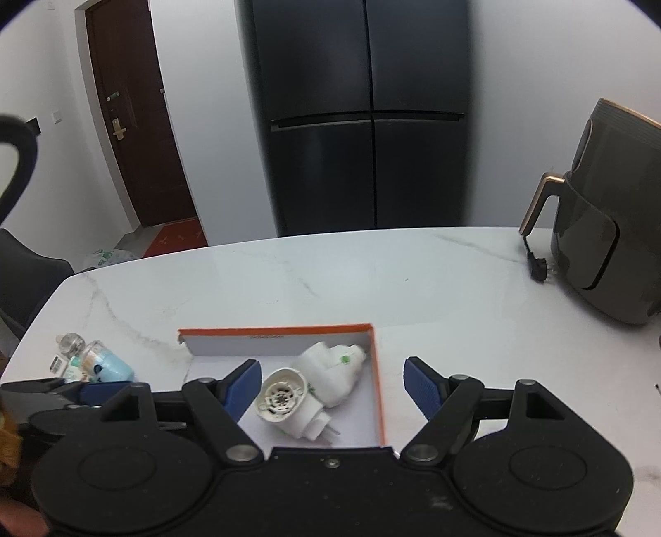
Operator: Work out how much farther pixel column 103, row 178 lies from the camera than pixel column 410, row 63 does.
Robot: ~0.83 m.
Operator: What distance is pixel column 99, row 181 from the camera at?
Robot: ~1.70 m.
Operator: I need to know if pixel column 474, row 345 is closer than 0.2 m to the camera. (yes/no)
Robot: No.
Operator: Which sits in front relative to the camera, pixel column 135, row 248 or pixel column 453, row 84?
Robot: Pixel column 453, row 84.
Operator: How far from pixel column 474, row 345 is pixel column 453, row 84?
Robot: ~1.09 m.
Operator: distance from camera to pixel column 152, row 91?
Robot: ~1.48 m.
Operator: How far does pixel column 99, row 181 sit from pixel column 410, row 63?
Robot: ~2.18 m.
